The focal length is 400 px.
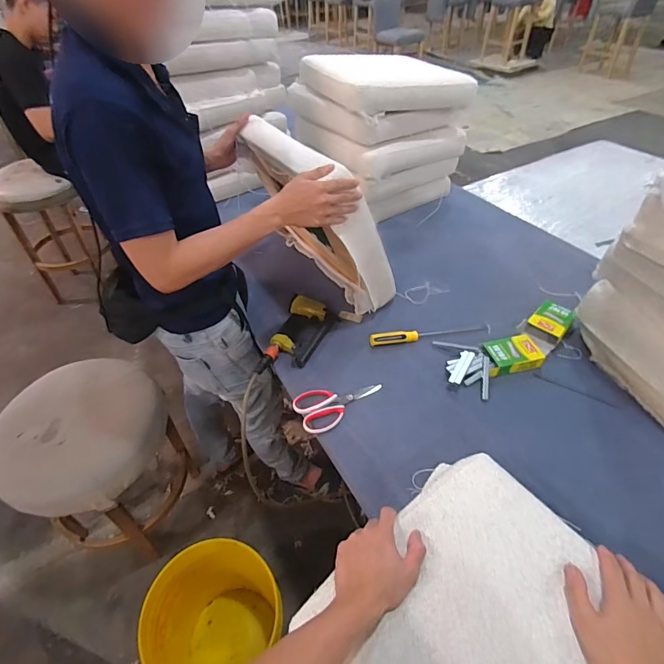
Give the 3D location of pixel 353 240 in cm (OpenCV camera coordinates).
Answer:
(4.1, -19.8, 87.8)

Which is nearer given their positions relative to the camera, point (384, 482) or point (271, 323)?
point (384, 482)

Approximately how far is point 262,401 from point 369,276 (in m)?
0.479

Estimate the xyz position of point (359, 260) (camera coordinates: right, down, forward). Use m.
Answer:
(0.058, -0.161, 0.918)

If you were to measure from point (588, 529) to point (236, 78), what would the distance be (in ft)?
5.414

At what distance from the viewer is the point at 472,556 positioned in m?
0.580

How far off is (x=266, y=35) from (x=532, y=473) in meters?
1.612

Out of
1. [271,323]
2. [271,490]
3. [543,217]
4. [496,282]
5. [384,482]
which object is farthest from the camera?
[543,217]

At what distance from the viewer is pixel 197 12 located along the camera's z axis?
70.4 centimetres

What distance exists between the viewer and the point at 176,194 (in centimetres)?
70.1

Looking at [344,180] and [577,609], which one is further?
[344,180]

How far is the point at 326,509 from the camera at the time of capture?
4.613ft

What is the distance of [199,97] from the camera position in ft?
4.529

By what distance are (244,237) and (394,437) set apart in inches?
19.44

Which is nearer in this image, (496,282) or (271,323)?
(271,323)

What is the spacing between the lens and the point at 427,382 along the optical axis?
919 millimetres

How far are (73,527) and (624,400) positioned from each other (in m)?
1.656

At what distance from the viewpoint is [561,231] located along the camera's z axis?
1.678 m

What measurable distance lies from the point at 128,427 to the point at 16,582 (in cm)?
87.8

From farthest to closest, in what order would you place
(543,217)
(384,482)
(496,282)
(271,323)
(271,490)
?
(543,217) → (271,490) → (496,282) → (271,323) → (384,482)

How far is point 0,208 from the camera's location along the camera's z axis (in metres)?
2.030

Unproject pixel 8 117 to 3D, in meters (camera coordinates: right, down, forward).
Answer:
(-1.624, -1.074, 1.902)

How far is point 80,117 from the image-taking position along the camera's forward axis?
21.43 inches
